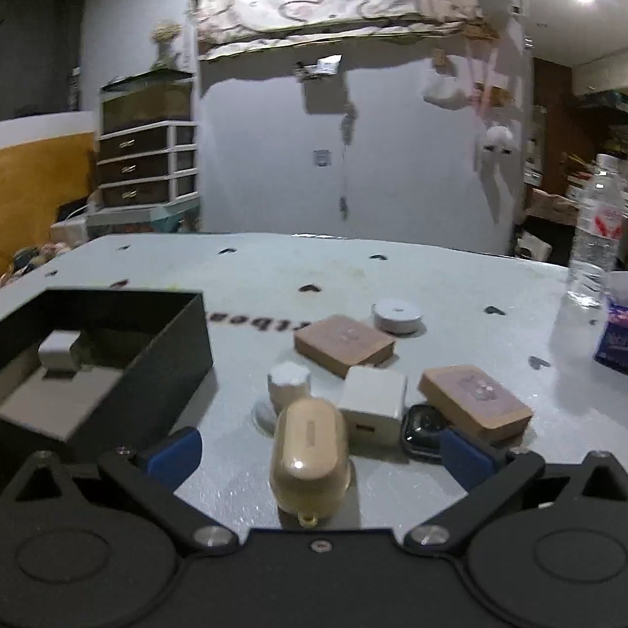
Query: closer to camera: the beige earbud case or the dark watch?
Result: The beige earbud case
Query: Compute the norm of the vector from the white round puck at (x=399, y=316) to the dark watch at (x=421, y=428). Roughly is fine.
Result: 153 millimetres
Query: Could you figure out which of the box and the white round puck is farther away?
Result: The white round puck
Query: how far away is the small white cap from the camera in this shot
Roughly is fine.
Result: 234 millimetres
Query: Quick check: width of the white round puck? Roughly is fine.
Result: 49 millimetres
Query: Give me the range from the camera to the white cube charger. Roughly is fine.
Result: 227 millimetres
